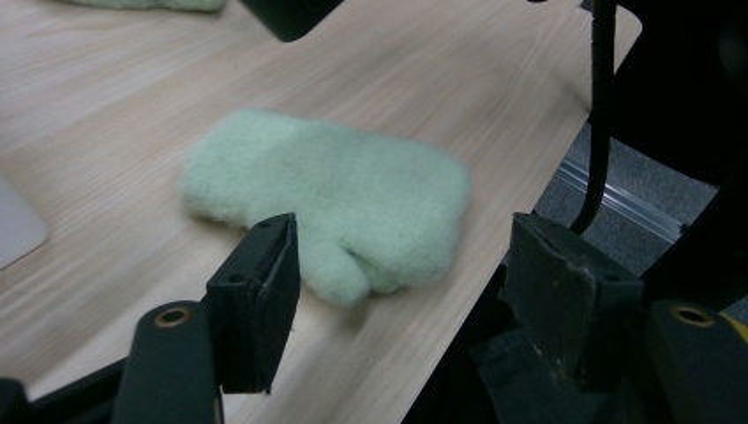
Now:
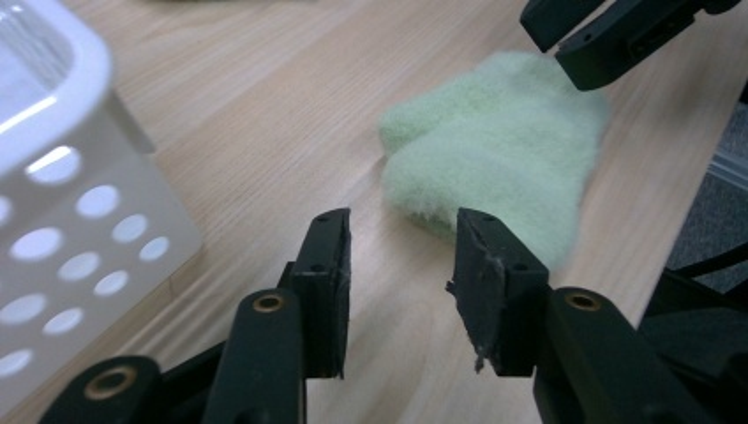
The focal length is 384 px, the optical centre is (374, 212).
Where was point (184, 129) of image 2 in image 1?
[53, 127]
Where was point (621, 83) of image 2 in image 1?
[483, 116]
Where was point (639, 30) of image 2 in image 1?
moved
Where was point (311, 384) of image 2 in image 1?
hidden
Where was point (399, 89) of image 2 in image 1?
[281, 105]
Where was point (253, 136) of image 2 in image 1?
[126, 139]
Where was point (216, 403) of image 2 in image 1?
on the gripper
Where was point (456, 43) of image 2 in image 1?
[342, 69]
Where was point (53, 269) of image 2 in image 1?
out of view
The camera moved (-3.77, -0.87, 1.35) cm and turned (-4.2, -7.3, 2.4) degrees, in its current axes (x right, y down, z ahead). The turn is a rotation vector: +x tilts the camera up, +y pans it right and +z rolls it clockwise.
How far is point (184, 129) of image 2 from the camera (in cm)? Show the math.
In image 1: (53, 127)
Lens distortion: small
With the camera's turn undone = (53, 127) rotated by (4.2, 7.3, -2.4) degrees = (121, 118)
Parallax in x = 121 - 184 = -63 px
Pixels from centre = 121 - 374 = -253 px
Depth = (focal length * move right - pixels from centre * move ahead) / parallax = (384 * (-3.77) - (-253) * 1.35) / (-63) = (-1447.68 - (-341.55)) / (-63) = -1106.13 / (-63) = 17.6 cm
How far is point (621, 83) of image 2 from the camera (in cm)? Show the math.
In image 1: (483, 116)
Lens distortion: small
With the camera's turn undone = (483, 116) rotated by (4.2, 7.3, -2.4) degrees = (536, 74)
Parallax in x = 536 - 621 = -85 px
Pixels from centre = 536 - 374 = 162 px
Depth = (focal length * move right - pixels from centre * move ahead) / parallax = (384 * (-3.77) - 162 * 1.35) / (-85) = (-1447.68 - 218.7) / (-85) = -1666.38 / (-85) = 19.6 cm
